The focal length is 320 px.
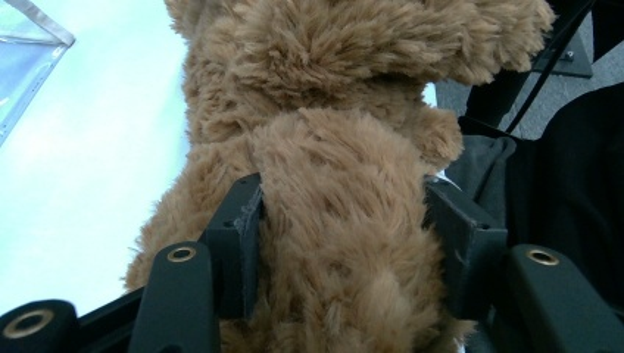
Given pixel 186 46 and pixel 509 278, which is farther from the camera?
pixel 186 46

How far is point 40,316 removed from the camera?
0.169 ft

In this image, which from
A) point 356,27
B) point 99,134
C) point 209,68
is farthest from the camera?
point 99,134

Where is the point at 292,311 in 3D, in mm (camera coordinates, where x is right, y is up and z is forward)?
(-5, -34, 80)

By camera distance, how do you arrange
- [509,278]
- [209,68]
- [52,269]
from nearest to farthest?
[509,278] → [209,68] → [52,269]

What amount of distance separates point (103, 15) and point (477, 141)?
0.392m

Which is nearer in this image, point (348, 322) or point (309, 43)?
point (348, 322)

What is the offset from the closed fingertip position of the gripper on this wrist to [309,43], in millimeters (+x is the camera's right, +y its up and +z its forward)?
(-11, 55, 4)

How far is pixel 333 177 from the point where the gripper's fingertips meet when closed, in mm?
23

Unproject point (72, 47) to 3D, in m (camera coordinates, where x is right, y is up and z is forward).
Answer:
(-0.191, 0.103, 0.254)

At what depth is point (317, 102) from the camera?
0.416ft

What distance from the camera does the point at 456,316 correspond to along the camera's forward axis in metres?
0.077

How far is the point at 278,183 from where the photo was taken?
93 mm

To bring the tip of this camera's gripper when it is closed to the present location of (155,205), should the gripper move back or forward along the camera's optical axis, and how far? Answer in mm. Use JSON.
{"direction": "forward", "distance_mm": 83}

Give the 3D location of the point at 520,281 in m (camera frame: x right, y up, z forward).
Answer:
(0.040, -0.020, 0.060)

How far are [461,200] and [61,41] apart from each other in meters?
0.310

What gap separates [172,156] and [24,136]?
10.6 cm

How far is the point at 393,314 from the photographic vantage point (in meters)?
0.075

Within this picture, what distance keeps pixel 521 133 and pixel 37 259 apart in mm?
1173

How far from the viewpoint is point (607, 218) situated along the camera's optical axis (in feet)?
0.731

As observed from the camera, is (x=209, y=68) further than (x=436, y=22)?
Yes

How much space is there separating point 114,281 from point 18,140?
0.128 meters

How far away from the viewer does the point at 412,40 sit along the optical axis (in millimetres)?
112

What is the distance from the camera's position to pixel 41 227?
18.9 centimetres

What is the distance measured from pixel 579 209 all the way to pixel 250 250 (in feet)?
0.871

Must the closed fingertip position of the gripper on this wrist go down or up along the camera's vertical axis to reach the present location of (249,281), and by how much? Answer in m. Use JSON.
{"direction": "down", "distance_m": 0.019}

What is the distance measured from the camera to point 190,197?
4.06 inches
